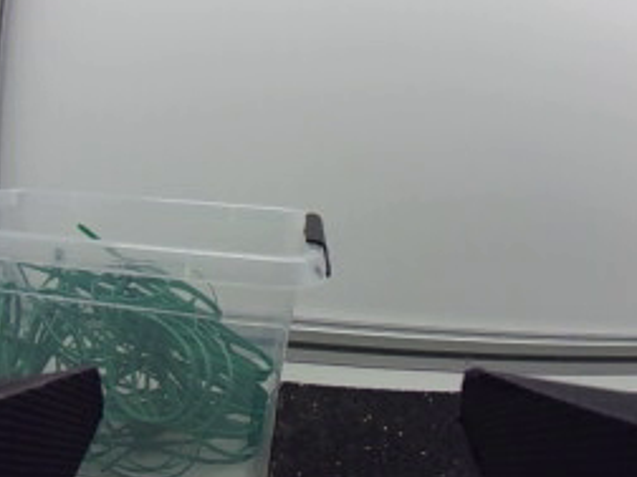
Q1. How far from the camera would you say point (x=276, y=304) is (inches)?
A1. I'd say 12.1 inches.

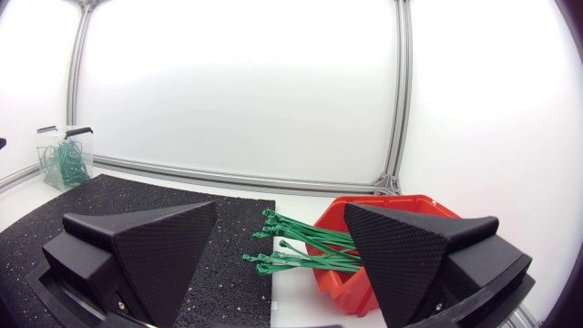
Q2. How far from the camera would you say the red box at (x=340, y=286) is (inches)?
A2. I'd say 7.3 inches.

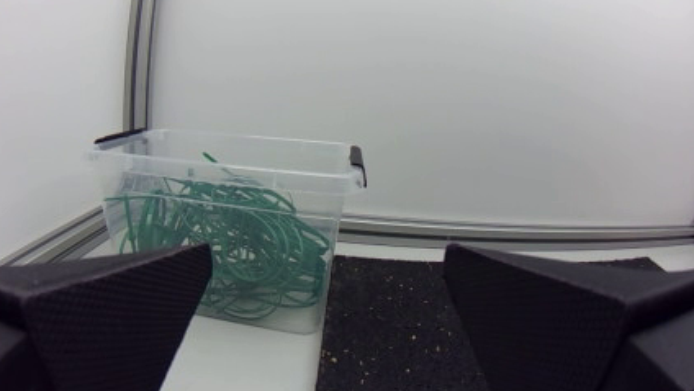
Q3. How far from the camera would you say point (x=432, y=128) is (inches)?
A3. I'd say 24.0 inches.

